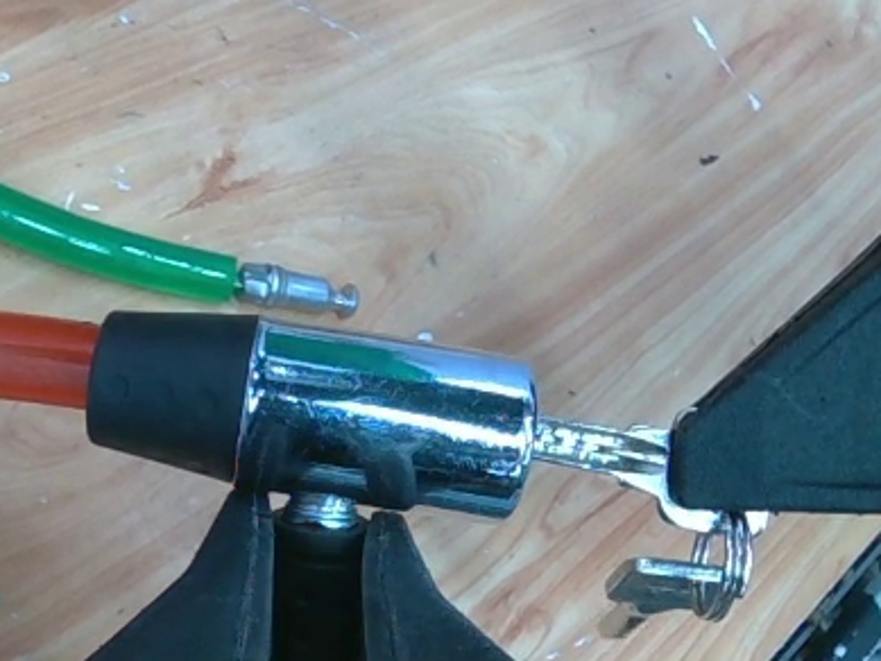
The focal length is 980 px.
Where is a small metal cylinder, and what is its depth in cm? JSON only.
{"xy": [386, 422], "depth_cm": 12.8}
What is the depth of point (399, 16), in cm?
30.6
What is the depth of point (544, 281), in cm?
29.8
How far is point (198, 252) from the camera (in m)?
0.244
